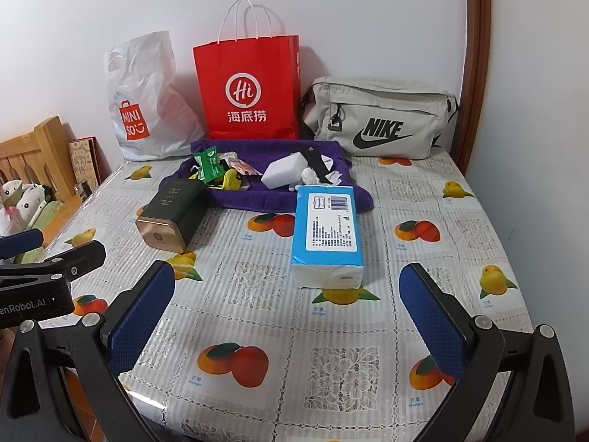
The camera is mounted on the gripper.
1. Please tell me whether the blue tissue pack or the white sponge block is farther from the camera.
The white sponge block
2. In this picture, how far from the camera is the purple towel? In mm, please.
~461 mm
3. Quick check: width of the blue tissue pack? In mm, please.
~89 mm
